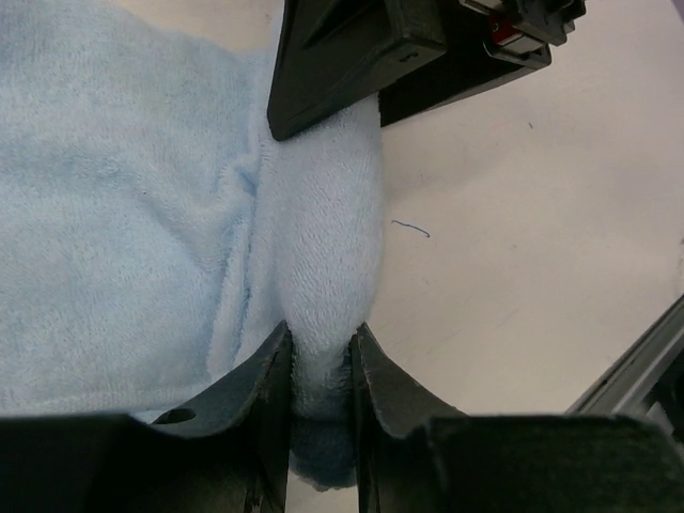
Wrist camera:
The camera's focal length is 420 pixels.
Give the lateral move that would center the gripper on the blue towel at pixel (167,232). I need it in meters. 0.053 meters to the left, approximately.
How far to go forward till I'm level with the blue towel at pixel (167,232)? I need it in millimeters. 30 millimeters in the pointing direction.
